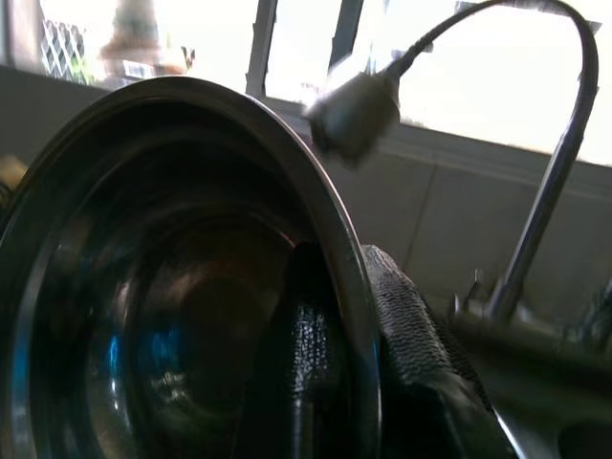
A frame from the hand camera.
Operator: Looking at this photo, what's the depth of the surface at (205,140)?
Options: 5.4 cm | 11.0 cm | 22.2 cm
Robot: 11.0 cm
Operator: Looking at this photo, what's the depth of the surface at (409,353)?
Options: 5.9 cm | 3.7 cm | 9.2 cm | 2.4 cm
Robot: 5.9 cm
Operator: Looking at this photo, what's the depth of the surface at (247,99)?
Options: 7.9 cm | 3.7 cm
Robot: 7.9 cm
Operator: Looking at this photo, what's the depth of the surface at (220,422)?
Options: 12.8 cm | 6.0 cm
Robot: 12.8 cm
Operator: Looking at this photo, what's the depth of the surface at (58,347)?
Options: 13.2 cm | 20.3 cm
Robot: 13.2 cm
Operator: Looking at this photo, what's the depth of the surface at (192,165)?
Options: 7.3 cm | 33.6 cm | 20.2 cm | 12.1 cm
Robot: 12.1 cm
